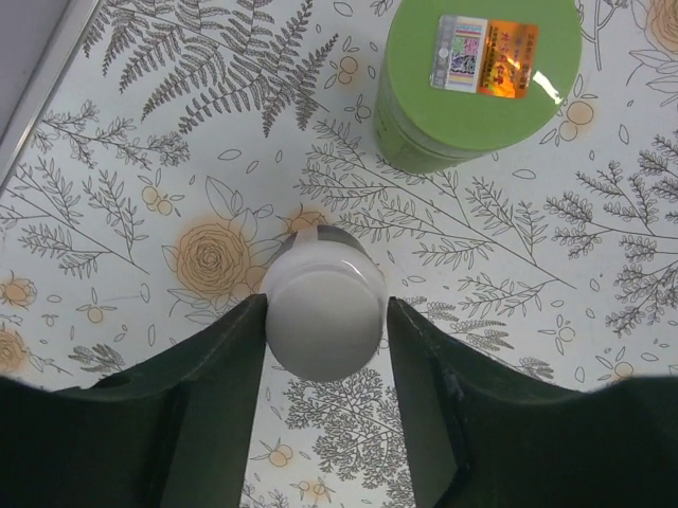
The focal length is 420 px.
The distance from the camera to the capped bottle at (323, 315) is 13.6 centimetres.
The distance separating the spot at pixel (144, 336) and the capped bottle at (323, 315) is roughly 14.7 centimetres.
Measured from the camera, the bench at (128, 159) is 22.3 centimetres away.
The distance from the spot at pixel (413, 44) to the bench at (128, 159) is 17.6 centimetres.
Between the spot at pixel (474, 16) and the spot at pixel (572, 240), the lens is nearest to the spot at pixel (474, 16).
As far as I can tell, the green can at (477, 79) is 10.4 centimetres from the camera.
In this image, the depth of the spot at pixel (397, 196) is roughly 21.6 centimetres.
